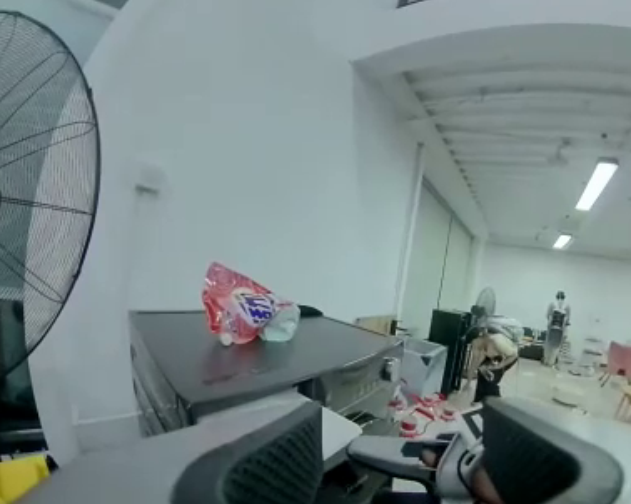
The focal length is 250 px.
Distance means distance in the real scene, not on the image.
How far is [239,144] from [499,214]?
172.73 inches

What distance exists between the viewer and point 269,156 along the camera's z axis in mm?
1253

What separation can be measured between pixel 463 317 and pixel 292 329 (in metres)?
2.326

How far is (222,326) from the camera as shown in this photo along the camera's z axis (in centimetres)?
53.9

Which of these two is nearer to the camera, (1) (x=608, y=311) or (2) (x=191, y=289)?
(2) (x=191, y=289)

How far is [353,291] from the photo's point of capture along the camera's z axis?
178.4 centimetres

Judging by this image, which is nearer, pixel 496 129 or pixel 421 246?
pixel 496 129

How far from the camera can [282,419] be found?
0.293 ft

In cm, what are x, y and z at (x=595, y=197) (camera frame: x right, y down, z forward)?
(288.0, -70.1, 158.7)

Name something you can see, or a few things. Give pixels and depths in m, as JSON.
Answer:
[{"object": "dark-topped washing machine", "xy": [241, 362], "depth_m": 0.438}]

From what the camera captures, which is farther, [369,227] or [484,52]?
[369,227]

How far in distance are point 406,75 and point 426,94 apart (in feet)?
0.883

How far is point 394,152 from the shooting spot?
6.751 ft

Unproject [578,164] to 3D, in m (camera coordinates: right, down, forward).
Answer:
(2.663, -1.061, 1.656)

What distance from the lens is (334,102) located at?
1498 millimetres

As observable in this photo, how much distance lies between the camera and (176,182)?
984 mm

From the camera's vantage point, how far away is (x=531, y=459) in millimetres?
46

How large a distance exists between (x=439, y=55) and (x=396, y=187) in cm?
110.7
